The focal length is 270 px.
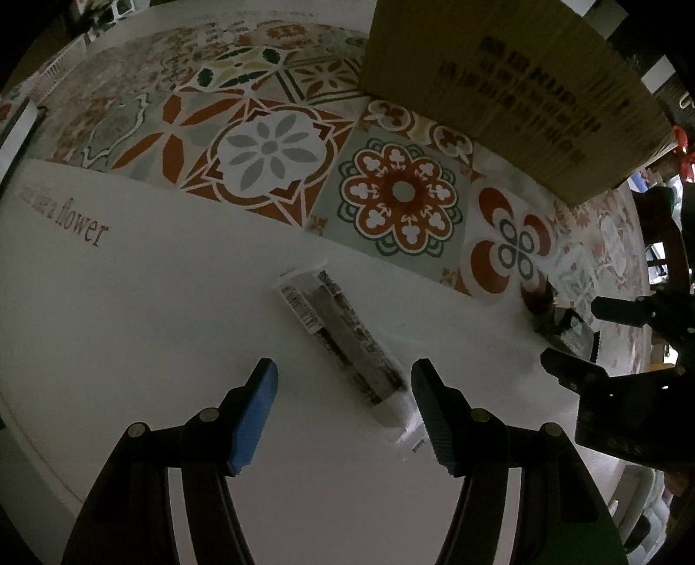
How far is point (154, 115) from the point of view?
5.70 inches

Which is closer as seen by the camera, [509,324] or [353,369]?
[353,369]

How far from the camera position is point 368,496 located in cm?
11.4

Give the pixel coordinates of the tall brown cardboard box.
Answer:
(500, 83)

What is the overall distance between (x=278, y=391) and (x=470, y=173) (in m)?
0.19

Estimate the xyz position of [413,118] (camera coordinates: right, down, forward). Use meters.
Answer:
(0.053, -0.136, 0.168)

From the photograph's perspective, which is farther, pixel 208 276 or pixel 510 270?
pixel 510 270

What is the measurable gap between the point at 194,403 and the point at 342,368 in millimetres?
80

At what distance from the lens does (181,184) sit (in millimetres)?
136

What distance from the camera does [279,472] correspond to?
11.2 cm

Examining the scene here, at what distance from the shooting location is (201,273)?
127 mm

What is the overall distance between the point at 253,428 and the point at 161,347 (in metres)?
0.08

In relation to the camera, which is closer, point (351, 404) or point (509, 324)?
point (351, 404)

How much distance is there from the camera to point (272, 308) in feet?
0.42

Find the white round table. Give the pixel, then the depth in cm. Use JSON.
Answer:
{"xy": [151, 304], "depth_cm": 12.0}

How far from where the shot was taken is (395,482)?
0.12 m

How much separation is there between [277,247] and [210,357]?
0.07 metres

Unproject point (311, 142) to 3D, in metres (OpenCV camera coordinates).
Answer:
(-0.021, -0.098, 0.151)

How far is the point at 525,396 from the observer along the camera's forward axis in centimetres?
13.7
